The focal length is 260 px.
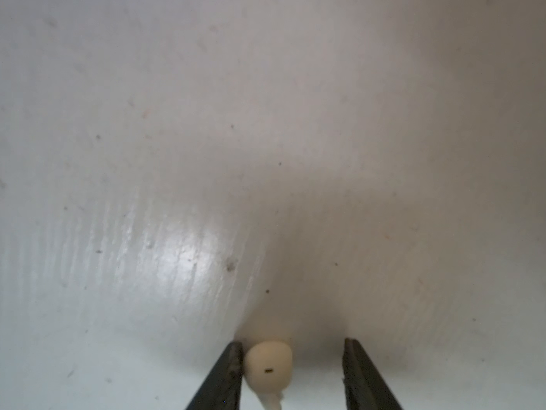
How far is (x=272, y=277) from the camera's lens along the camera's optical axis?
0.300 feet

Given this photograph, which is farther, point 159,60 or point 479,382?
point 479,382

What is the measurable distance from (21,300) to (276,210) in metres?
0.088

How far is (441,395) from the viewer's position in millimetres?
101

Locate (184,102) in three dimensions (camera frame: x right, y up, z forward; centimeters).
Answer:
(-2.5, 2.7, 7.7)

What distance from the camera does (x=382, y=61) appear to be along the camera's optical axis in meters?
0.074

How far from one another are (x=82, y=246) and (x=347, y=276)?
87 mm

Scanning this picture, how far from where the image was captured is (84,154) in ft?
0.264

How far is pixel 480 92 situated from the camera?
0.074 m

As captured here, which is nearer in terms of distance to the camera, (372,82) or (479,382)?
(372,82)

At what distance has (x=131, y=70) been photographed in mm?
75

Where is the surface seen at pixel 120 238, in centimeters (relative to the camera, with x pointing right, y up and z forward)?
(-4.8, -1.0, 8.7)

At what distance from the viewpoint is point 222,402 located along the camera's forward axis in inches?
2.99

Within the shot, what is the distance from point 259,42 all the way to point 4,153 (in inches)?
3.08

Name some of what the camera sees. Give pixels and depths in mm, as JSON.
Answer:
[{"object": "loose earbud", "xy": [268, 366], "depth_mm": 92}]

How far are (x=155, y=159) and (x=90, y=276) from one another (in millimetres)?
43

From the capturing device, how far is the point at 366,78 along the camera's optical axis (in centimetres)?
7.5
